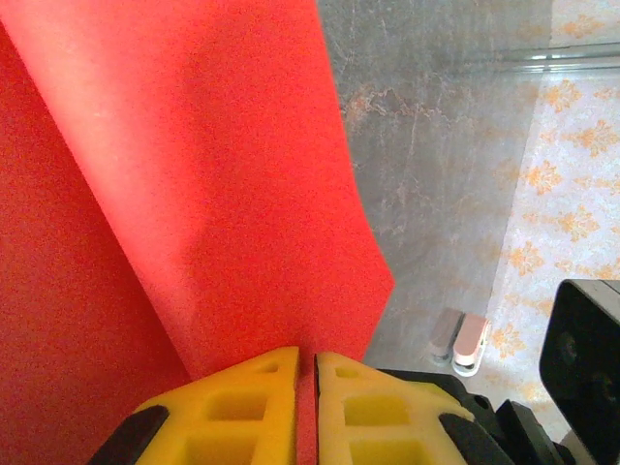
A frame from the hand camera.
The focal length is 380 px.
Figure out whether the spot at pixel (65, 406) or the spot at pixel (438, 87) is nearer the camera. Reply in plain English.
The spot at pixel (65, 406) is nearer the lens.
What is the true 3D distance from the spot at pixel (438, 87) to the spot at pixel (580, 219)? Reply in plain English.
Estimated: 545 millimeters.
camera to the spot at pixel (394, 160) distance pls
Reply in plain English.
It's about 178 millimeters away.
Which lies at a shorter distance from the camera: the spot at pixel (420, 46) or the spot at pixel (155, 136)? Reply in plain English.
The spot at pixel (155, 136), I think.
